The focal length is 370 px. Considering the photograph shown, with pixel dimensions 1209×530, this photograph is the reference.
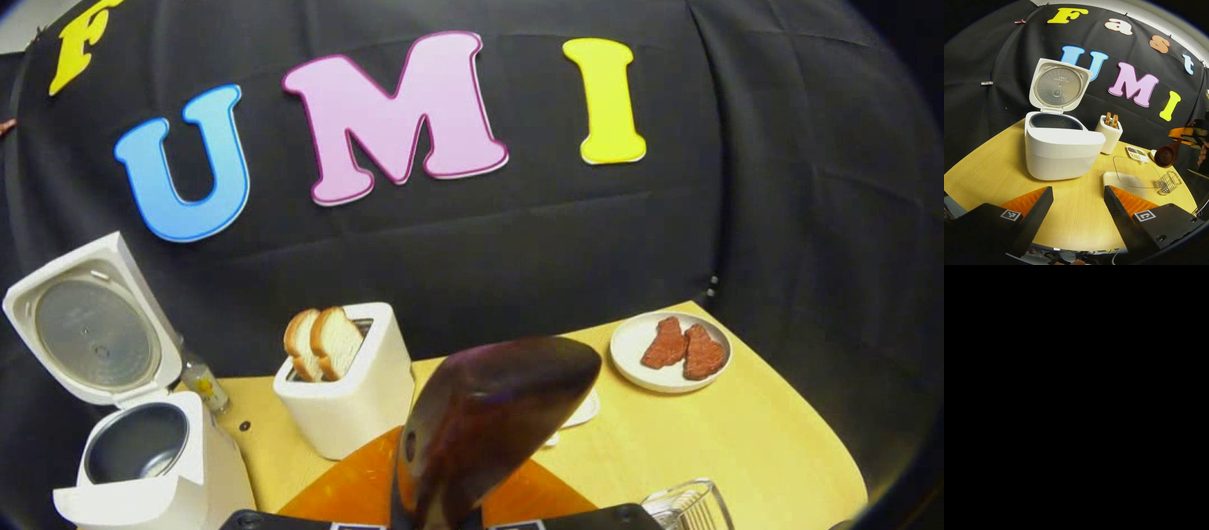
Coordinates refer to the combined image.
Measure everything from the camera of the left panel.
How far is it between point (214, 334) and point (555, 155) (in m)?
0.83

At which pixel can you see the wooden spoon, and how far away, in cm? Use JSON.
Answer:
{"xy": [487, 418], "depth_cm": 5.9}

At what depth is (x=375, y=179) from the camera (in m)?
0.59

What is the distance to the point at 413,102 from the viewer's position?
0.56m

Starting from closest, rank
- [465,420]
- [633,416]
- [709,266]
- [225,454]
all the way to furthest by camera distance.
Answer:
[465,420] → [225,454] → [633,416] → [709,266]

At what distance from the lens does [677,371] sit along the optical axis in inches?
18.28

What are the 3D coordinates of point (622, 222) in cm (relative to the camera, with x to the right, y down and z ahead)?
(32.2, -10.2, 71.2)

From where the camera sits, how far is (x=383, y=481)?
0.298 feet

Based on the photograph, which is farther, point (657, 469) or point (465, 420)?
point (657, 469)

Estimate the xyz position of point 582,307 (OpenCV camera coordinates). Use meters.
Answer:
(0.245, 0.105, 0.763)

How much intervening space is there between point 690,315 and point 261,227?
0.80 metres

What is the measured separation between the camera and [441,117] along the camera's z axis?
578 millimetres

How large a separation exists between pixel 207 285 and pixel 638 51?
42.37 inches

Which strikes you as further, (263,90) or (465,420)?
(263,90)

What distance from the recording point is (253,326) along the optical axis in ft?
2.09

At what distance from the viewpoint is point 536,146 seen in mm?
626

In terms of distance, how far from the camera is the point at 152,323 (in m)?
0.31

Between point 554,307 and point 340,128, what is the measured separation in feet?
1.90
